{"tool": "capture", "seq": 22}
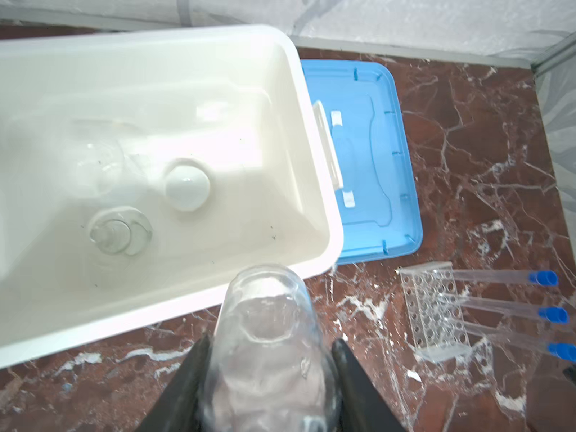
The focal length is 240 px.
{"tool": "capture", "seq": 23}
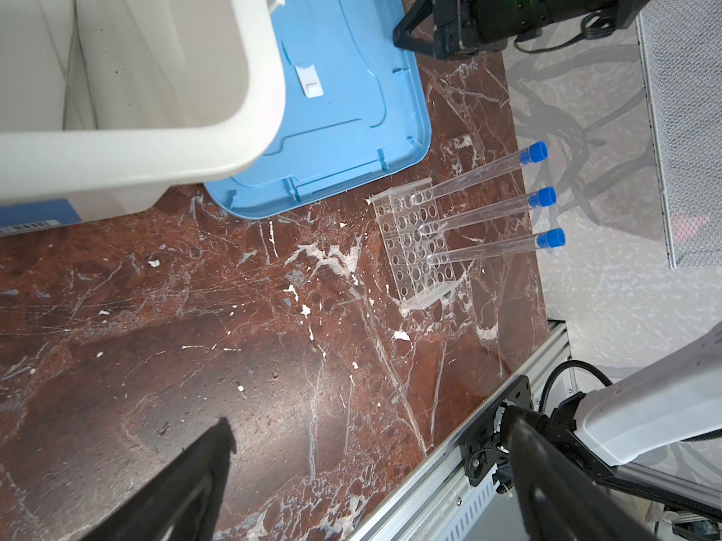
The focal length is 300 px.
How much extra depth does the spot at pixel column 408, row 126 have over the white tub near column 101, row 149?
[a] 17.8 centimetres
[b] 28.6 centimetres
b
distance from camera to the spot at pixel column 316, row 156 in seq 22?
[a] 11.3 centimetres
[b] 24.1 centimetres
b
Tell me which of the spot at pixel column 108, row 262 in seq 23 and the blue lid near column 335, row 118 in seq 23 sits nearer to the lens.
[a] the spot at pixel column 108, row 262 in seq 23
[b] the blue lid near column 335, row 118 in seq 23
a
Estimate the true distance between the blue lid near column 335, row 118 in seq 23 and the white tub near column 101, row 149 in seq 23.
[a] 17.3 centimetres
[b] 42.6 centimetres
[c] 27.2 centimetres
c
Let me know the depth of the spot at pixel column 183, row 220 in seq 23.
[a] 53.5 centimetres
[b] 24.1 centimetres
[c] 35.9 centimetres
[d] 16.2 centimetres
b
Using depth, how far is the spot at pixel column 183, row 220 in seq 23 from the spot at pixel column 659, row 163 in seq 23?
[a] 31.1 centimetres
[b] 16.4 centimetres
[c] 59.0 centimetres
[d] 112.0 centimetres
c
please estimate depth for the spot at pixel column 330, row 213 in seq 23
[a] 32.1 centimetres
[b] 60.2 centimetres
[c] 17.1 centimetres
a
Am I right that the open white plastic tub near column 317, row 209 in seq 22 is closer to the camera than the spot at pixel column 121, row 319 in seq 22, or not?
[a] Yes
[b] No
b
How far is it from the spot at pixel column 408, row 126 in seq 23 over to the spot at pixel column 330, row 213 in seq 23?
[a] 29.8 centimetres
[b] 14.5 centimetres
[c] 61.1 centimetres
b
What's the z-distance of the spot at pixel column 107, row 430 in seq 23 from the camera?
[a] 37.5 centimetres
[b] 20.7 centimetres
b
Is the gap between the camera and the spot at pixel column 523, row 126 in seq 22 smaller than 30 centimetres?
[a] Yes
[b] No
b
